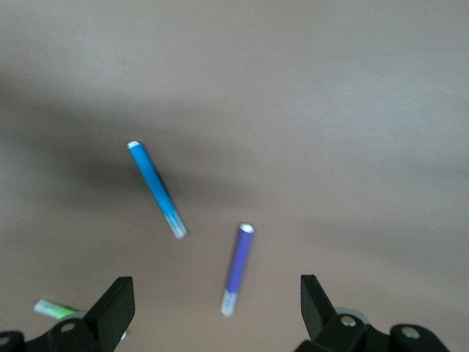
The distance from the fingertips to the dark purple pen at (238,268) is 21 centimetres.
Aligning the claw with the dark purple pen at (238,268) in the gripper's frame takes 2 centimetres right and 8 centimetres down.
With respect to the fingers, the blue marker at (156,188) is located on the left.
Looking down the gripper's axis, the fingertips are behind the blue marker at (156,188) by 19 centimetres.
